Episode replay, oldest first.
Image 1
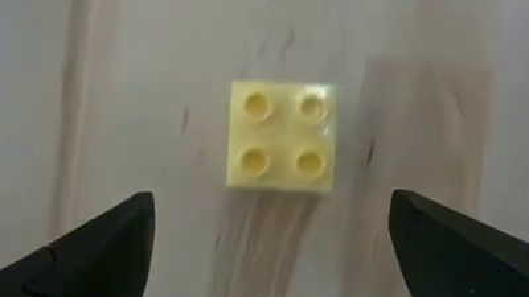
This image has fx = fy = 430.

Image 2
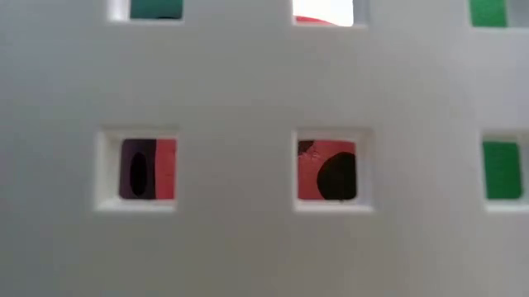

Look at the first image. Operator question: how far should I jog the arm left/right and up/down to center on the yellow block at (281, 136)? right by 0.3 cm, up by 1.1 cm
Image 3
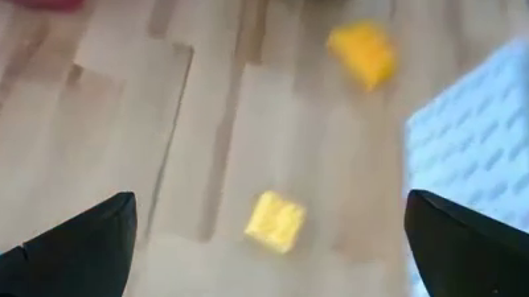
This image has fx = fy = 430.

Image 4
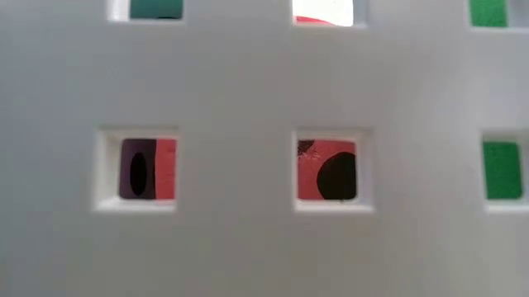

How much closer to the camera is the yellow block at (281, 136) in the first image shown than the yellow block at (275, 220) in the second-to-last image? 16.7 cm
